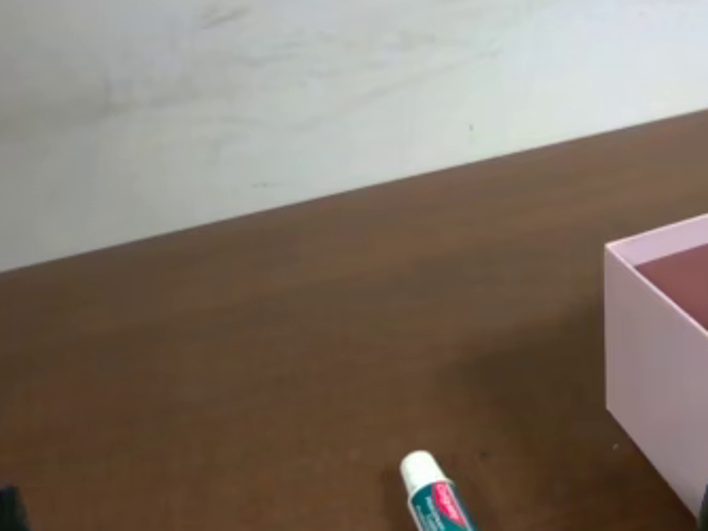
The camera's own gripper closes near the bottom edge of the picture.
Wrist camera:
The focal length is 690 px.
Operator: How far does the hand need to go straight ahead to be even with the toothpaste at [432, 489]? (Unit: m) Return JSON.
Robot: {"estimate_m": 0.146}
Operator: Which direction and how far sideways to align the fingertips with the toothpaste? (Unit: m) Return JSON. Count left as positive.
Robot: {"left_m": -0.026}
